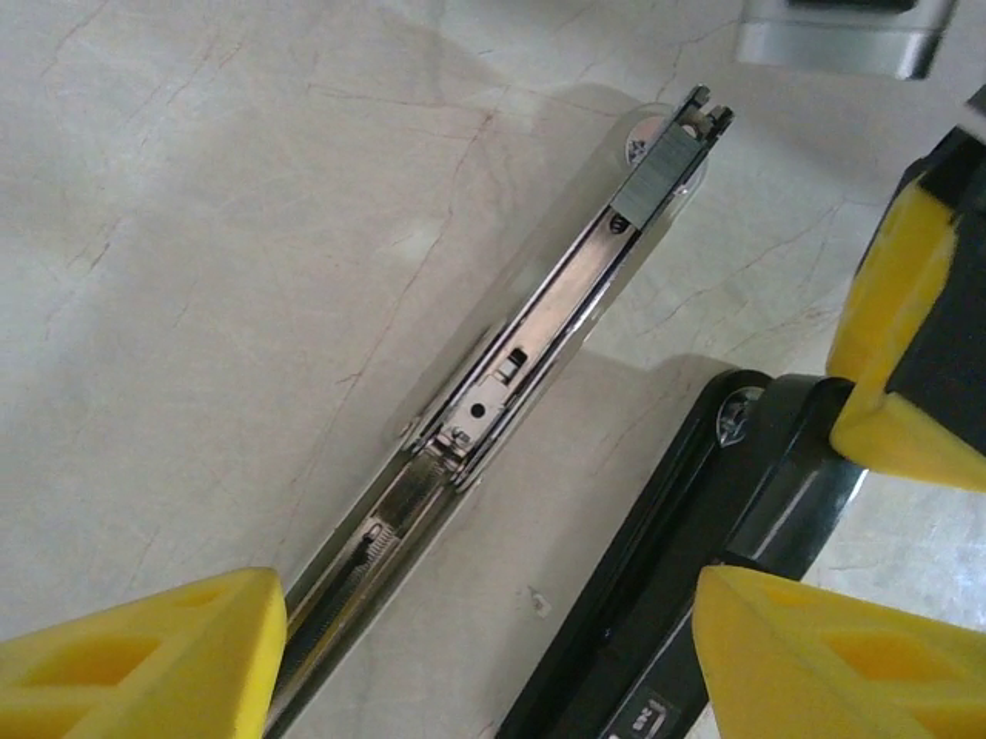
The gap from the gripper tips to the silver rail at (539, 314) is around 95 millimeters.
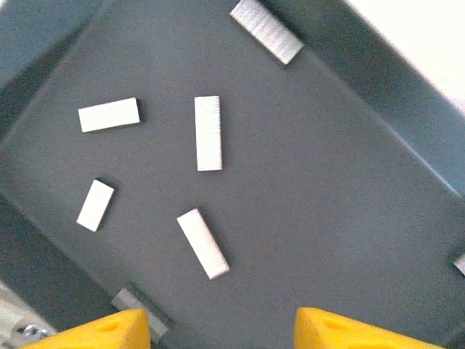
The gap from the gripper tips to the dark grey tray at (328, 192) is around 105 millimeters.
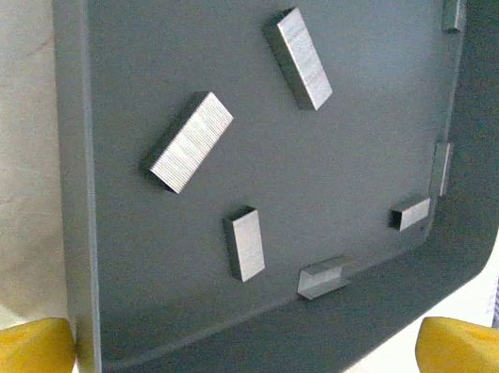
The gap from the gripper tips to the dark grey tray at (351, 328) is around 85 millimeters.
